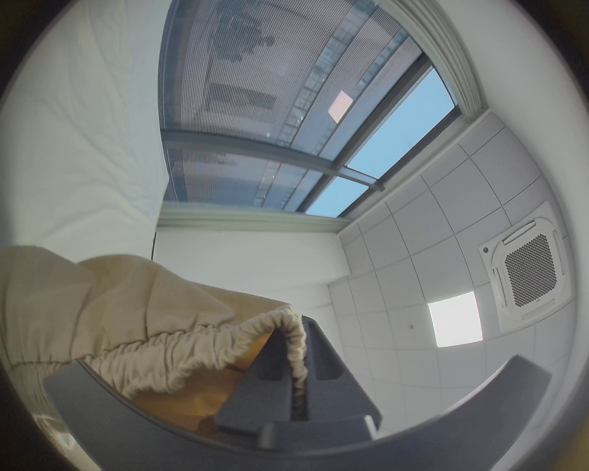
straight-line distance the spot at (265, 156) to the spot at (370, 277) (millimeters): 2219
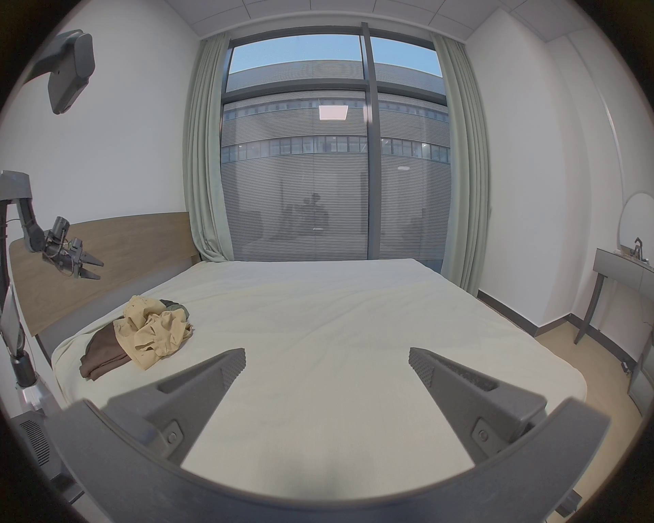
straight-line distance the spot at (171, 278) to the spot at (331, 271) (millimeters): 1208
